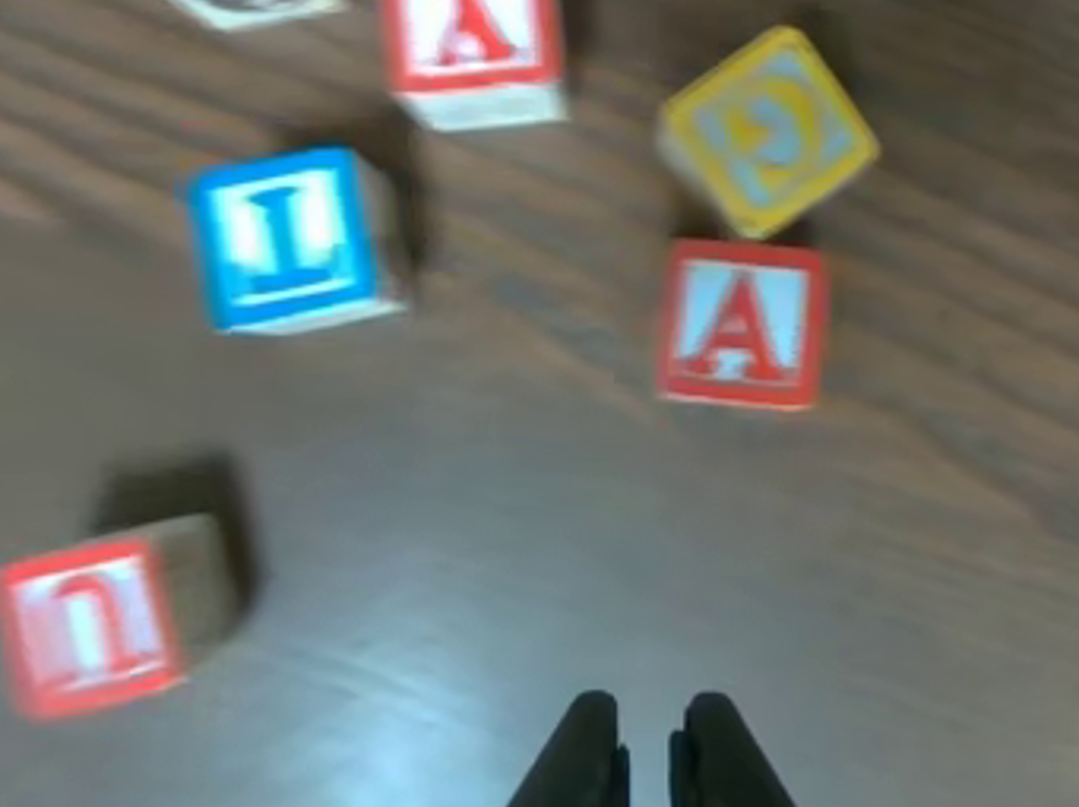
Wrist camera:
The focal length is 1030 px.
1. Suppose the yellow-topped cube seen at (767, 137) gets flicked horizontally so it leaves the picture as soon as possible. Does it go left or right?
right
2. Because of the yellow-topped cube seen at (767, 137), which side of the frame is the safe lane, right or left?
left
